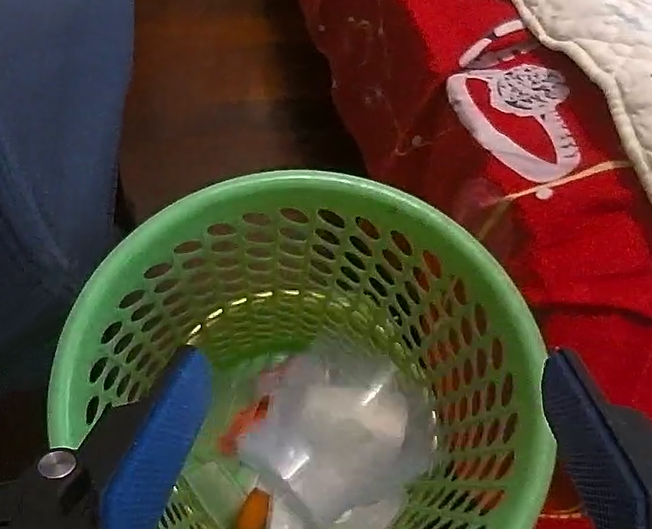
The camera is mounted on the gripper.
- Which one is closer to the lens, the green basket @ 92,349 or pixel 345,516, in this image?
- The green basket @ 92,349.
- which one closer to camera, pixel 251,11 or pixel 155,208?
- Pixel 155,208.
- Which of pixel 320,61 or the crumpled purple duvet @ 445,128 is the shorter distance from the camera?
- Crumpled purple duvet not found.
